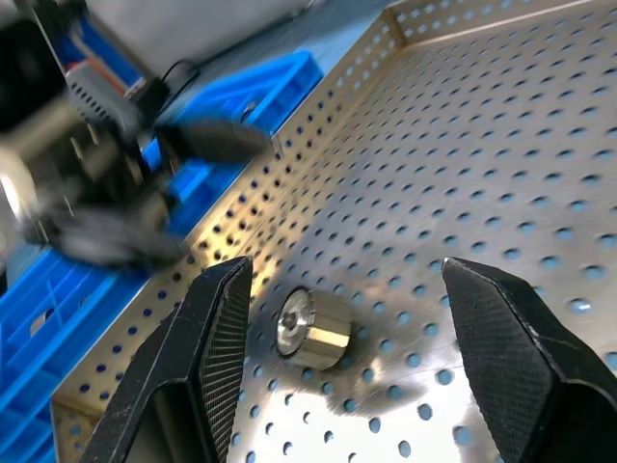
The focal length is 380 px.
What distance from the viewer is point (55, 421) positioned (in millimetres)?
237

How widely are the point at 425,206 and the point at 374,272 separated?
48 mm

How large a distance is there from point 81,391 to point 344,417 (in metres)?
0.196

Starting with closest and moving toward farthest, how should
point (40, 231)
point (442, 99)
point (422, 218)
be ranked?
1. point (40, 231)
2. point (422, 218)
3. point (442, 99)

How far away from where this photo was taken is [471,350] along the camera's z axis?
3.45 inches

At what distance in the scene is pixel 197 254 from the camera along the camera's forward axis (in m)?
0.289

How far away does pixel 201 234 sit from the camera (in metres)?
0.291

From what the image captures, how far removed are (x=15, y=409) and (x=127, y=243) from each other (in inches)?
7.69

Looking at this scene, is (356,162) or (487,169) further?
(356,162)

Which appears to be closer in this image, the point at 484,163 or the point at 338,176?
the point at 484,163

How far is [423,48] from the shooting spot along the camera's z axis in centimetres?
34.1

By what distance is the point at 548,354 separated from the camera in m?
0.062

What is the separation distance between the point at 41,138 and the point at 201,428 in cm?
16.9

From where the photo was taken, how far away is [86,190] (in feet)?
0.579

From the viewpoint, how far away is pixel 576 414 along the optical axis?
0.191ft

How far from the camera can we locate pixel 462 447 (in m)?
0.130

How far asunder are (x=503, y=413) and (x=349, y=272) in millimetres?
144

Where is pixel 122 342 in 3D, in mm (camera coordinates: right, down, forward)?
(-127, 76, 263)

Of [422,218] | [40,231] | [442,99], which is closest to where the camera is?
[40,231]

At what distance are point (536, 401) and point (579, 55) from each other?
24.2 cm

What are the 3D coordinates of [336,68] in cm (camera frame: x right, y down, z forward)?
(2.9, -14.9, 33.9)

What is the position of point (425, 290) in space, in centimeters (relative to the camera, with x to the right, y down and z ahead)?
(5.7, 2.7, 17.9)

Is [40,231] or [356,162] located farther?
[356,162]
